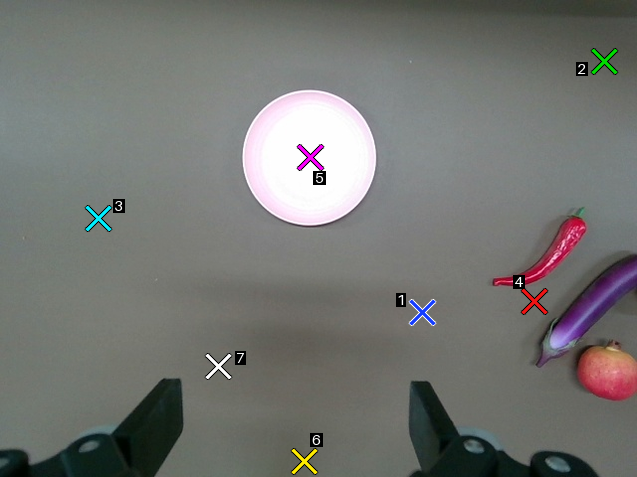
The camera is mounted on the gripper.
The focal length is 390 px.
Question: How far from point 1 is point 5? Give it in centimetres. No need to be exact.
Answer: As the crow flies, point 5 to point 1 is 30 cm.

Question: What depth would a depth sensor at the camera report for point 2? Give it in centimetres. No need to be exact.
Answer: Along the camera's viewing axis, point 2 is 57 cm out.

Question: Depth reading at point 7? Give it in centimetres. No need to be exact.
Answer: The depth of point 7 is 63 cm.

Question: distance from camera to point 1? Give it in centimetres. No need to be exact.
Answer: The camera sees point 1 at a depth of 61 cm.

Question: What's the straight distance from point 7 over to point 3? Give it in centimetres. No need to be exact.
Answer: In the real scene, point 7 and point 3 are separated by 31 cm, point to point.

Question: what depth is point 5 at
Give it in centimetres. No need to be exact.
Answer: The depth of point 5 is 58 cm.

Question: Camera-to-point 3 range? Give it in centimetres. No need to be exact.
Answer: The photo places point 3 at a depth of 61 cm.

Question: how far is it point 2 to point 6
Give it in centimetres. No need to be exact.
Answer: A straight line from point 2 to point 6 would be 79 cm long.

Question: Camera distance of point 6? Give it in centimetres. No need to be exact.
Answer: Relative to the camera, point 6 sits at a depth of 64 cm.

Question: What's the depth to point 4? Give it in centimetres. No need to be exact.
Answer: From where the picture was taken, point 4 is about 61 cm away.

